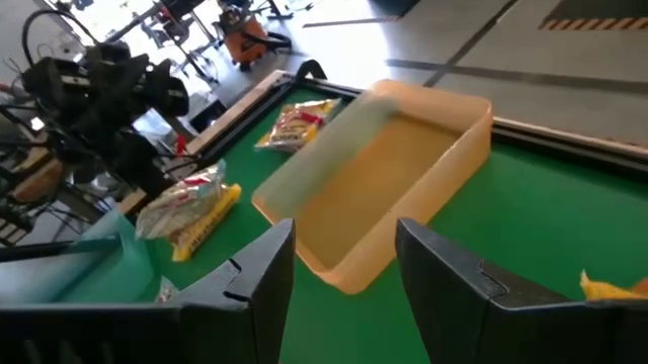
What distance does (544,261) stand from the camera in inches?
11.20

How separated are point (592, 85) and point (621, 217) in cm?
158.1

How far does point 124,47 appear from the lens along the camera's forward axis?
492 mm

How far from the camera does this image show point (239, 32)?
2992 mm

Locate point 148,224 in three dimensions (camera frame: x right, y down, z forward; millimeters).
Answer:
(-259, 63, 489)

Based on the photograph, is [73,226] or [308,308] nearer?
[308,308]

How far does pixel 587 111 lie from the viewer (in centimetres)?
138.6

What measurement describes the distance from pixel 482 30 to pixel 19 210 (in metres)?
2.713

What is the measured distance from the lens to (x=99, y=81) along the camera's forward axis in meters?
0.433

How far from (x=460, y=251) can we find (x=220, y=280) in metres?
0.056

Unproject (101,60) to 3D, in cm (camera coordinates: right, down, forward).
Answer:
(-31.3, -17.4, 46.3)

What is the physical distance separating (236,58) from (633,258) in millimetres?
3293

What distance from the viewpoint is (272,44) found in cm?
312.9

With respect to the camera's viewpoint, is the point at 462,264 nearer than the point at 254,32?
Yes

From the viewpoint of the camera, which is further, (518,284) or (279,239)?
(279,239)

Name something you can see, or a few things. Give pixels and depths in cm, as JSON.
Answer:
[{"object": "tan tray", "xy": [385, 172], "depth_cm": 44.2}]

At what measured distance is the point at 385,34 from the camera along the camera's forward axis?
265.5 cm

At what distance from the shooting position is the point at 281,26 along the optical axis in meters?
3.579
